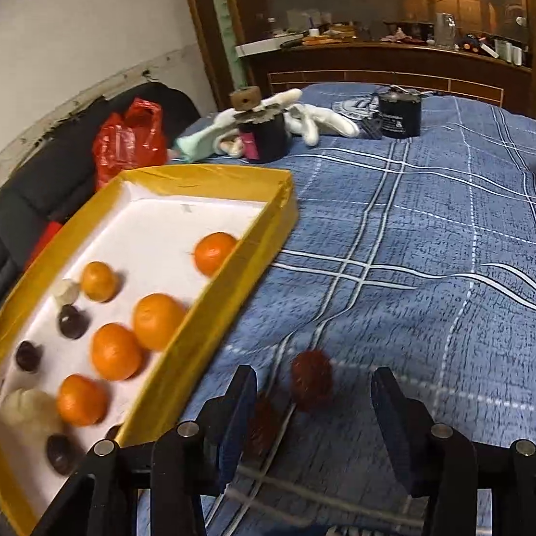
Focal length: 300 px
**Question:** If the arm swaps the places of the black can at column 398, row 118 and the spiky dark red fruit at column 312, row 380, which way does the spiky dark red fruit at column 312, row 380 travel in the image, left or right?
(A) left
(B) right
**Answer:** (B)

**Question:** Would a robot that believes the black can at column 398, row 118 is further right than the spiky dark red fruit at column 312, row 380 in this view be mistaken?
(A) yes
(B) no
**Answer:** (B)

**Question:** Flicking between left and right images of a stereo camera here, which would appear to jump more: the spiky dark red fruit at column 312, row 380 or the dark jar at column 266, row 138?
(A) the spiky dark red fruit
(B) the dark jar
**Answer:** (A)

